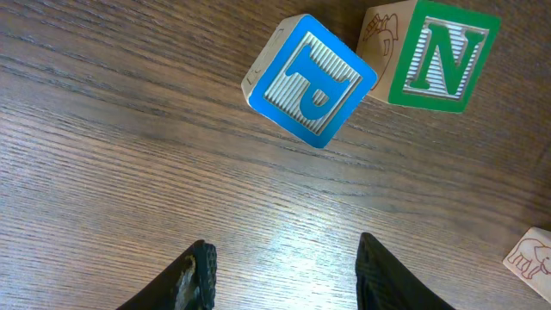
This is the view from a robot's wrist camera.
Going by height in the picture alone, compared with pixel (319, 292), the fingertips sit higher.
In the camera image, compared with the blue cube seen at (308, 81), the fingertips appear lower.
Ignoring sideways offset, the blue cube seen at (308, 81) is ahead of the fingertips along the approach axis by 0.5 inches.
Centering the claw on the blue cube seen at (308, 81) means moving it 0.4 inches to the right and 2.2 inches up.
